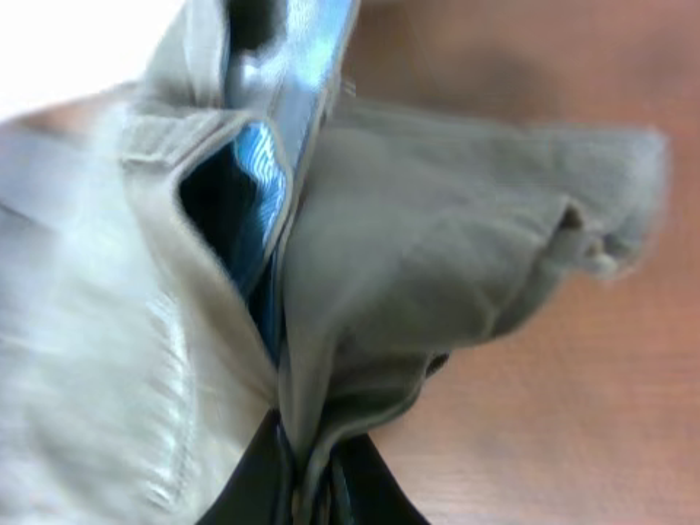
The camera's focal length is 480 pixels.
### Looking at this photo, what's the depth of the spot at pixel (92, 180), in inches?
Approximately 13.2 inches.

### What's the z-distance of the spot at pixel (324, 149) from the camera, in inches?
Approximately 10.6 inches.

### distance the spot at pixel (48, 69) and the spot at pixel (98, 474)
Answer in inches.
Approximately 11.7 inches.

